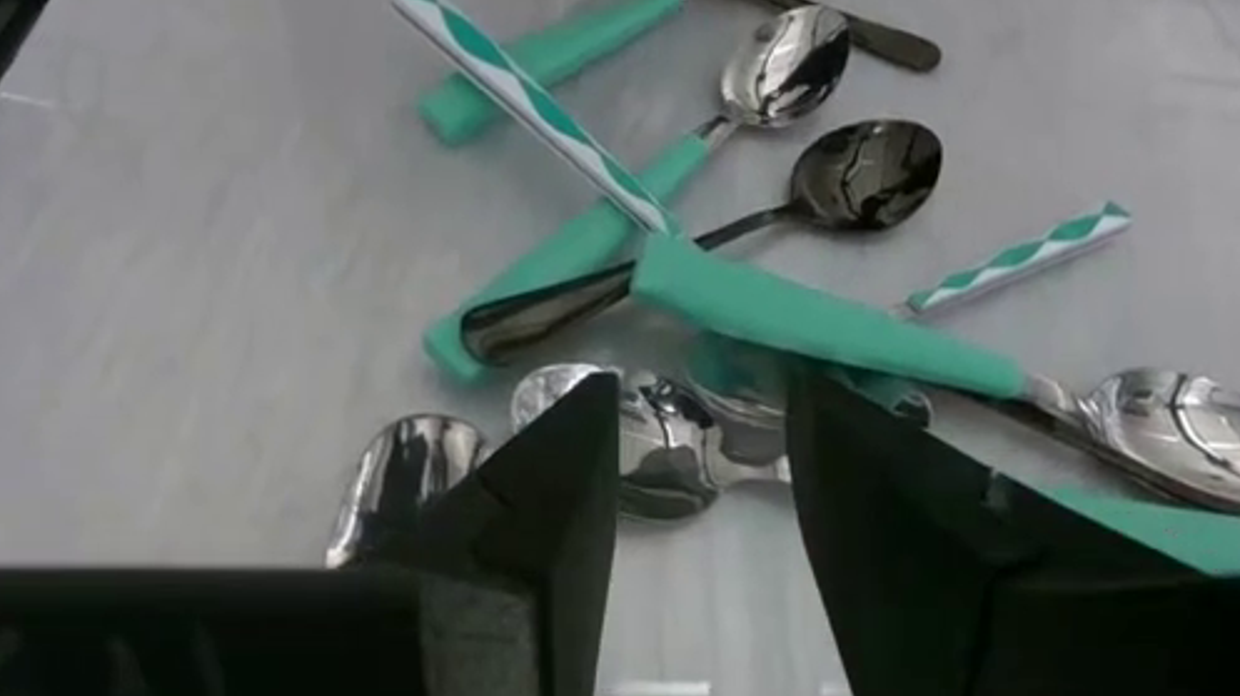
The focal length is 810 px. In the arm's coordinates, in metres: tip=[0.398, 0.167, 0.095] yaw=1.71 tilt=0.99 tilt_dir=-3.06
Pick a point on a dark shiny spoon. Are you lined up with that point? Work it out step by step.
Dark shiny spoon: pixel (864, 173)
Going straight down, the gripper lands at: (631, 585)
Gap right in the image: about 0.072 m
Gap up in the image: about 0.124 m
Image right, in the arm's axes = (cos(yaw), sin(yaw)) = (cos(1.71), sin(1.71)) = (-0.139, 0.990)
Image up, in the arm's axes = (-sin(yaw), cos(yaw)) = (-0.990, -0.139)
Move = gap right * image right + gap up * image up = 0.072 * (-0.139, 0.990) + 0.124 * (-0.990, -0.139) = (-0.133, 0.054) m
Goal = tip + move = (0.398, 0.167) + (-0.133, 0.054) = (0.265, 0.221) m
Length of the move = sqrt((-0.133)^2 + 0.054^2) = 0.144 m
Lined up (within 0.02 m)? 0.144 >= 0.02, so no
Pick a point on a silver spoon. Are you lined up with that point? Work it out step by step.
Silver spoon: pixel (427, 450)
Going straight down, the gripper lands at: (631, 585)
Gap right in the image: about -0.048 m
Gap up in the image: about 0.022 m
Image right, in the arm's axes = (cos(yaw), sin(yaw)) = (cos(1.71), sin(1.71)) = (-0.139, 0.990)
Image up, in the arm's axes = (-sin(yaw), cos(yaw)) = (-0.990, -0.139)
Move = gap right * image right + gap up * image up = -0.048 * (-0.139, 0.990) + 0.022 * (-0.990, -0.139) = (-0.015, -0.051) m
Goal = tip + move = (0.398, 0.167) + (-0.015, -0.051) = (0.383, 0.116) m
Length of the move = sqrt((-0.015)^2 + (-0.051)^2) = 0.053 m
Lined up (within 0.02 m)? 0.053 >= 0.02, so no
